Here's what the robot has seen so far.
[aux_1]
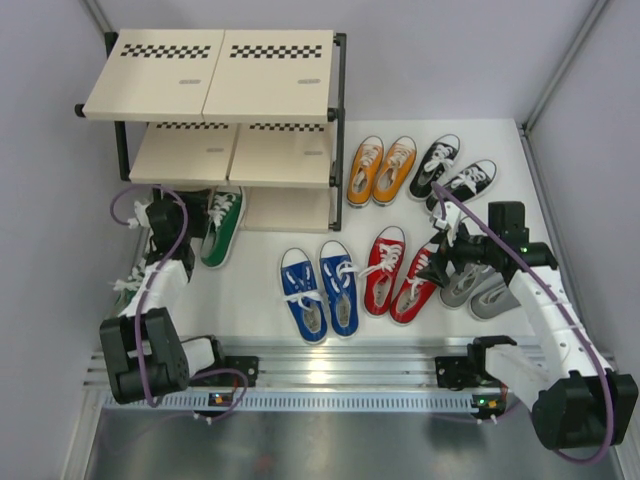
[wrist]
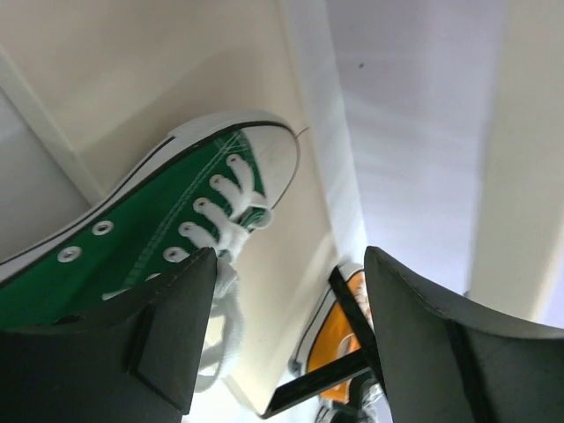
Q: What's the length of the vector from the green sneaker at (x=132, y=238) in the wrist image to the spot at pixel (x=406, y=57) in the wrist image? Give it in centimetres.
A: 43
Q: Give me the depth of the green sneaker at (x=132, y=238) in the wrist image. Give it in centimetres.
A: 17
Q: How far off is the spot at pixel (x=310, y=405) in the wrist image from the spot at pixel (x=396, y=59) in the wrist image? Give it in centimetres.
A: 56
